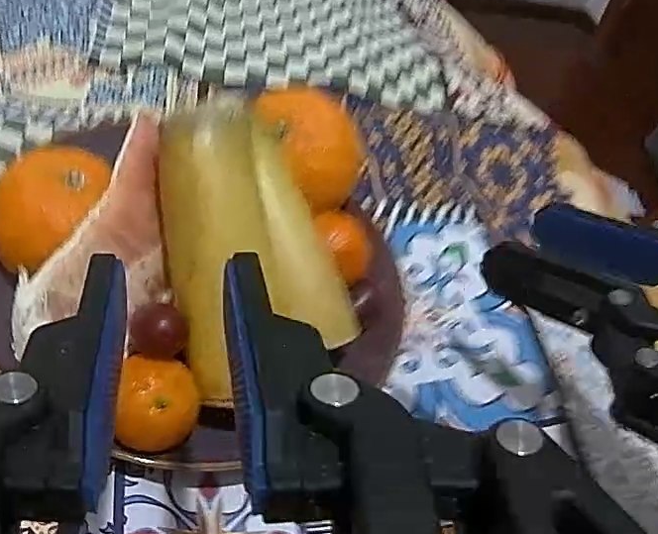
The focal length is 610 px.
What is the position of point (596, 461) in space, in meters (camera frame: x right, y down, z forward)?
(0.134, 0.100, 0.271)

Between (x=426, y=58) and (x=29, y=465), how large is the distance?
18.14 inches

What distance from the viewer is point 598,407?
29.9 centimetres

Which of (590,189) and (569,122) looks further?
(569,122)

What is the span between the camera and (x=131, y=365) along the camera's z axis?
194 millimetres

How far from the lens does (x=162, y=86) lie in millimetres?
353

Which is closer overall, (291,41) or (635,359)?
(635,359)

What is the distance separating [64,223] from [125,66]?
18.5 centimetres

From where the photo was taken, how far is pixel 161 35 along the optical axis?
1.259ft

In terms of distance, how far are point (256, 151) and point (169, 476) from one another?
0.433 feet

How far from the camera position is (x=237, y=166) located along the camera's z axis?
0.211 meters

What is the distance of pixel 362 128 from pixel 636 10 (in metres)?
2.022

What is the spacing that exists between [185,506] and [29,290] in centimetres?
9.8

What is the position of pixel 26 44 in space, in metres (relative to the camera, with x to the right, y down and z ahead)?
(-0.194, -0.141, 0.340)

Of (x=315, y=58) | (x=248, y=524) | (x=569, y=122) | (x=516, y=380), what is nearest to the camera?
(x=248, y=524)

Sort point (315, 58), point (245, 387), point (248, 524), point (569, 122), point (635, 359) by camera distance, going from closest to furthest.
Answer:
point (245, 387)
point (635, 359)
point (248, 524)
point (315, 58)
point (569, 122)

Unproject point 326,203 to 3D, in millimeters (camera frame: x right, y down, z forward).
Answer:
(-1, -29, 281)

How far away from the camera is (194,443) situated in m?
0.213

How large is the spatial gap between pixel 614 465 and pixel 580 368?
6.1 centimetres

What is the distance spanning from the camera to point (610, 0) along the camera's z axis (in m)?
2.000

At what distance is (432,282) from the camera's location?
1.020 feet

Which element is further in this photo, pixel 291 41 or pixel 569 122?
pixel 569 122

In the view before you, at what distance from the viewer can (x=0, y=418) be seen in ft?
0.235
